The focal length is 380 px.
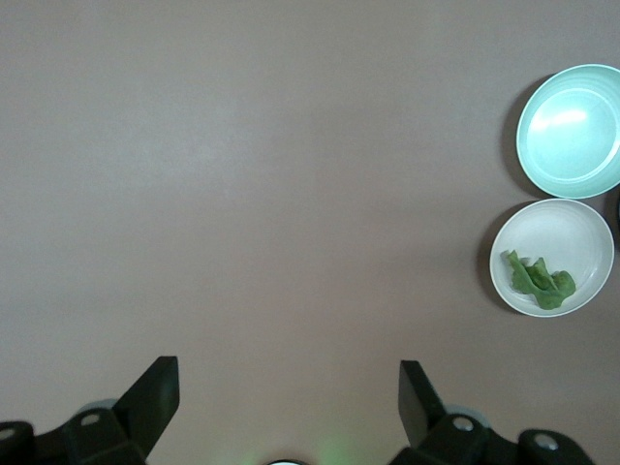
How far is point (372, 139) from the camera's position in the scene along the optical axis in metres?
0.595

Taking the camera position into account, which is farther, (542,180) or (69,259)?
(69,259)

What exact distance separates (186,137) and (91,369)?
455 mm

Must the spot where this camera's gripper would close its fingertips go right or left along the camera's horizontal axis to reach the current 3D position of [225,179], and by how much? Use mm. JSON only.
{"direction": "left", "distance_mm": 132}

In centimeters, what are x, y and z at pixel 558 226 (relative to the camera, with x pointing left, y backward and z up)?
(-40.2, -60.9, 1.7)

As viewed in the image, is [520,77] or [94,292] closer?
[520,77]

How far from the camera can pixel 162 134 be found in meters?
0.598

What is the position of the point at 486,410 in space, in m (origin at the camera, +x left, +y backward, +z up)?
(-0.317, -0.680, -0.317)

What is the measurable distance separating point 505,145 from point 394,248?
9.39 inches

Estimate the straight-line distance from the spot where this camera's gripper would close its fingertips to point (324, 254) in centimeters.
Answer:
46.9

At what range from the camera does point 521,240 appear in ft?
2.017

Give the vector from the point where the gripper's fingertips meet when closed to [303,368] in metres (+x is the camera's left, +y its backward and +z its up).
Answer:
(0.006, -0.505, -0.173)

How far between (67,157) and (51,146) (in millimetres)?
29

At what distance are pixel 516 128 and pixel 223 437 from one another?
74.2cm

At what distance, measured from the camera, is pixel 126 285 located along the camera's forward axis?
2.119ft

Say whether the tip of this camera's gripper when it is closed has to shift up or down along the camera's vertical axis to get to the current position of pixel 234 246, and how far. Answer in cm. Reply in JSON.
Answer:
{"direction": "up", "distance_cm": 4.6}

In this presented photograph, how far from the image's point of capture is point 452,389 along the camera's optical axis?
2.208ft

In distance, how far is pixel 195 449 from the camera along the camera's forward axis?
2.309 feet

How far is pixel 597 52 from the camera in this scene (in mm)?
566

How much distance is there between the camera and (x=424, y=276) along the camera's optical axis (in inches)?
25.01

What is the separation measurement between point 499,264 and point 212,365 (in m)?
0.525

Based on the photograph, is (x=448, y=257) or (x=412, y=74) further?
(x=448, y=257)

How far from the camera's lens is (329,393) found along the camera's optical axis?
0.678 meters

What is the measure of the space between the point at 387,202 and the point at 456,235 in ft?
0.426

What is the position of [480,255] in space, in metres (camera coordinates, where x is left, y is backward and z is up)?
(-0.280, -0.627, -0.031)
